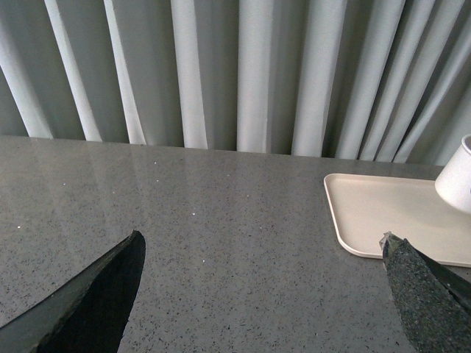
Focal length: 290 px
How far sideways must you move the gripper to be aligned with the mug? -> 11 inches to the right
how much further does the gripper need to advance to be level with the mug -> about 10 inches
